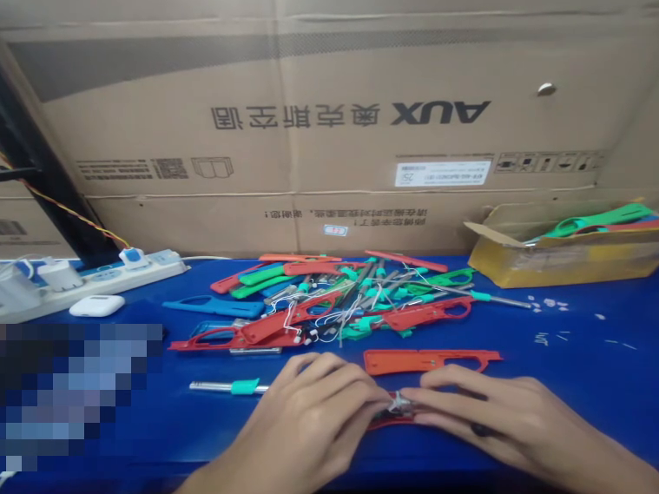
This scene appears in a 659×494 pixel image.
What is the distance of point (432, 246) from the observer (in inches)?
21.36

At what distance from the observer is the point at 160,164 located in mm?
437

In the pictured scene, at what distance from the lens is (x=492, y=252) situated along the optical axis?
0.451 meters

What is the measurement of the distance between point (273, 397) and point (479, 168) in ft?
1.576

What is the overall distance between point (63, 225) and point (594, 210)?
94.2cm

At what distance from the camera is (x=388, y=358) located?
304 mm

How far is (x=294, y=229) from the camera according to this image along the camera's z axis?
1.703 ft

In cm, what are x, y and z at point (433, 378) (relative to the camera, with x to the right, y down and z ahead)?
(8.6, 14.3, 22.8)

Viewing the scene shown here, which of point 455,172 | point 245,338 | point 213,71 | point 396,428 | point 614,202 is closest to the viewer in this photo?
point 396,428

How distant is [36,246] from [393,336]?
0.677 m

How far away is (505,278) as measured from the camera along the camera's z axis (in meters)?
0.435

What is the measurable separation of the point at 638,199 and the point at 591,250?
20.8cm

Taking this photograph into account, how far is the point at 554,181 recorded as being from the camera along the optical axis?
1.506 ft

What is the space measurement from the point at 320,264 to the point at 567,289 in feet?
1.328

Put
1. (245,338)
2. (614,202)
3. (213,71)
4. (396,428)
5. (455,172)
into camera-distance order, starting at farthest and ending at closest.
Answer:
(614,202), (455,172), (213,71), (245,338), (396,428)

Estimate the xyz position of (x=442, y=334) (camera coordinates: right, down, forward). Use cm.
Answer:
(14.0, 14.4, 34.4)

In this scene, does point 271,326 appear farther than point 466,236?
No

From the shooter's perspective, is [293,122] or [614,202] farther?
[614,202]

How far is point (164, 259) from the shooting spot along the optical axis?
492 mm

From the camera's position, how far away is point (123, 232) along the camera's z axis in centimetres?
52.8

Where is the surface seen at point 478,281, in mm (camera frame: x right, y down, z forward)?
(245, 74, 459)

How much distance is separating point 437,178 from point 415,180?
1.34 inches

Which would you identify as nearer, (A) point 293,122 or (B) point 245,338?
(B) point 245,338
